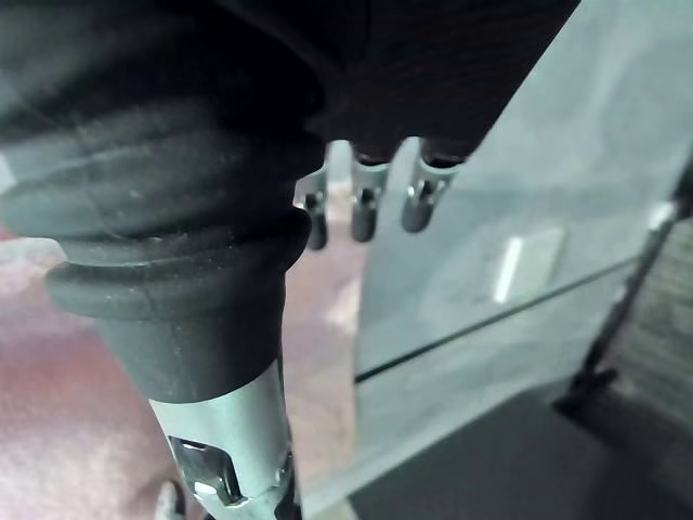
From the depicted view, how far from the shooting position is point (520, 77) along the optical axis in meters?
0.070

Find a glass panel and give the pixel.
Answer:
(486, 271)

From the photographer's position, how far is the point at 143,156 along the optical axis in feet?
0.135

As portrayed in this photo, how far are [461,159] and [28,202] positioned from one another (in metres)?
0.110

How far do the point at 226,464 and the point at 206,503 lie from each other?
0.053ft

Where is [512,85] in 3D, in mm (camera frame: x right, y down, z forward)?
(38, -40, 71)

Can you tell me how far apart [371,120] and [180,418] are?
0.077 meters

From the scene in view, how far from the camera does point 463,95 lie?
71mm

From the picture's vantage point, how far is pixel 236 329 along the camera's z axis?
61mm

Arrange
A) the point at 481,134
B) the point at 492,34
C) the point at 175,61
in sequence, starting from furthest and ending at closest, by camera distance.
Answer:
the point at 481,134 → the point at 492,34 → the point at 175,61

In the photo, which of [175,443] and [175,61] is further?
[175,443]

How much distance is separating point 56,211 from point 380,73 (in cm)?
5.7

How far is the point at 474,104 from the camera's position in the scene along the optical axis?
0.074 metres

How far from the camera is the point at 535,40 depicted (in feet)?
0.198

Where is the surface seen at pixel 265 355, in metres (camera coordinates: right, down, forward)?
(-0.015, 0.018, 0.070)

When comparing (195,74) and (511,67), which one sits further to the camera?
(511,67)

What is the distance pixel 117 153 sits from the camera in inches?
1.61

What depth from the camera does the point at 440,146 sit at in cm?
9.3
